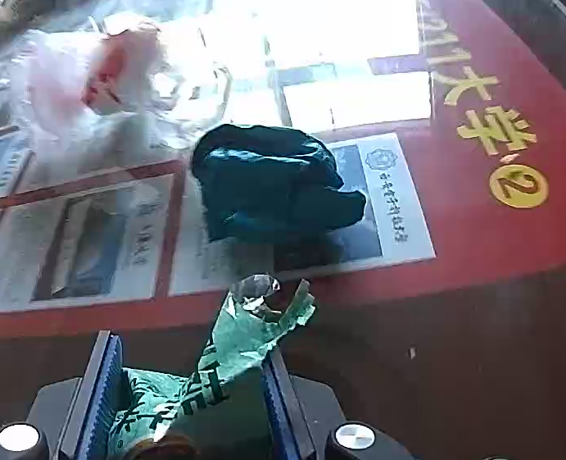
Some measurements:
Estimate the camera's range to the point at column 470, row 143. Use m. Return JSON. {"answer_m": 0.203}
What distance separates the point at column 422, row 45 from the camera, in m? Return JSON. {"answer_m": 0.265}
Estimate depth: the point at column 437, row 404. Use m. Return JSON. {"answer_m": 0.133}
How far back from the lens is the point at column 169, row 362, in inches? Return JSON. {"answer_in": 6.3}
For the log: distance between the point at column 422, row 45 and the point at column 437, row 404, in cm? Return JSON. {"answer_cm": 20.4}
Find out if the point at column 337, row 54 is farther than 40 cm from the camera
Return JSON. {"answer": false}
